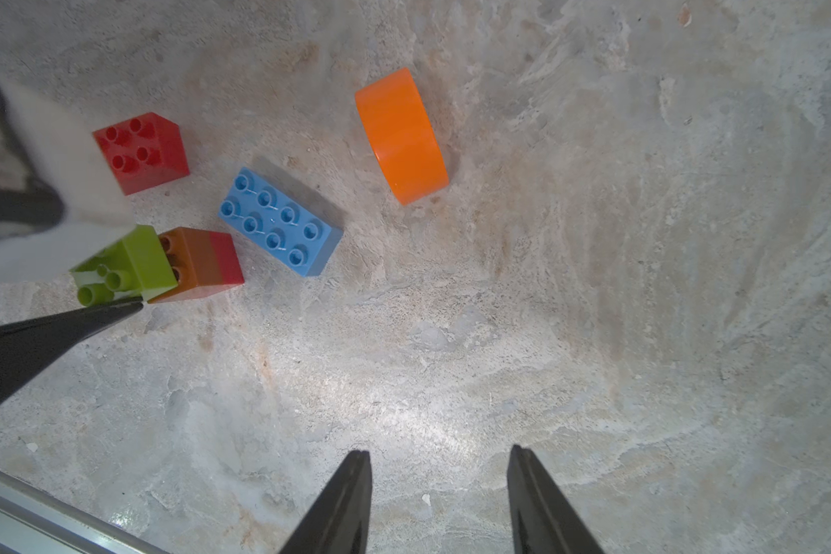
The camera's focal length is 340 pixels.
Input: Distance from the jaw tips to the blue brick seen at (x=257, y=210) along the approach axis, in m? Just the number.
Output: 0.127
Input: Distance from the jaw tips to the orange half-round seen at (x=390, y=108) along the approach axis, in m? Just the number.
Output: 0.123
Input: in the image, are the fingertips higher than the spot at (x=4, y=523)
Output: yes
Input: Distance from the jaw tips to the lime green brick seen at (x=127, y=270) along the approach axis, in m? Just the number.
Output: 0.089
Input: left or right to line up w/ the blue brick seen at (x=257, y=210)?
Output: left
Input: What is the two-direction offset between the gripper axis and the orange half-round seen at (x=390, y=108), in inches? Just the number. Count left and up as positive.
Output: +1.0, +3.2
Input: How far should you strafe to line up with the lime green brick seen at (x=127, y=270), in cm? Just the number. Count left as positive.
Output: +15.8
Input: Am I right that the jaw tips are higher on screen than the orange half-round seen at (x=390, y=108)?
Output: no
